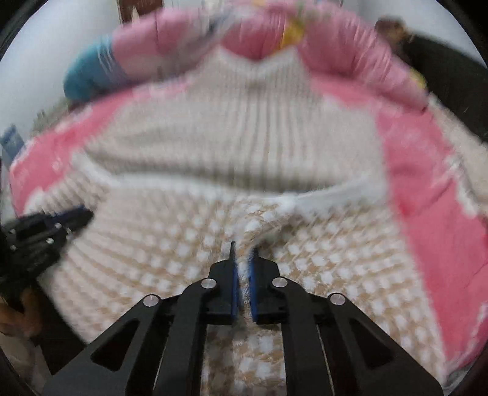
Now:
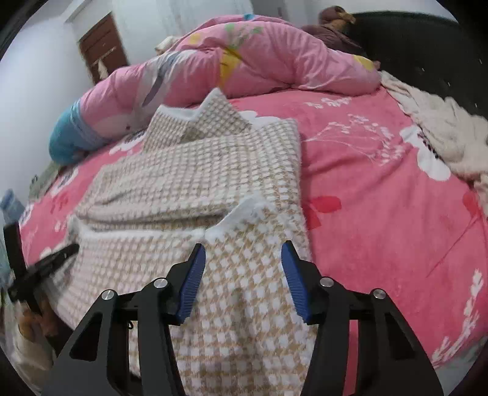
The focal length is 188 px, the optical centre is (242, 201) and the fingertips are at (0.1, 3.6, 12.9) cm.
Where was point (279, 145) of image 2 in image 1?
[363, 130]
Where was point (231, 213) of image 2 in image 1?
[340, 188]
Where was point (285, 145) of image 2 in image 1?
[368, 132]
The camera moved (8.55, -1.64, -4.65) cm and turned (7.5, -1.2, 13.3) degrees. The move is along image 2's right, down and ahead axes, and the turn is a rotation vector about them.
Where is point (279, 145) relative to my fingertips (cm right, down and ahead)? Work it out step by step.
Same point in image 1: (363, 130)
Lens distortion: too large to triangulate
Depth ≈ 23.8 cm
Right of the camera ≈ 5.0 cm
Down from the camera ≈ -7.4 cm
From the fingertips = (right, down, depth) - fingertips = (5.0, -7.4, 23.8) - (0.1, 3.6, 12.9) = (4.9, -11.0, 10.9) cm
Between the fingers? no
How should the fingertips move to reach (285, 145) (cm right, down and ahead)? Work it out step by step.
Same point in image 1: (368, 132)
Lens distortion: too large to triangulate
Depth ≈ 23.6 cm
Right of the camera ≈ 5.7 cm
Down from the camera ≈ -7.4 cm
From the fingertips = (right, down, depth) - fingertips = (5.7, -7.4, 23.6) - (0.1, 3.6, 12.9) = (5.6, -11.0, 10.7) cm
Between the fingers? no
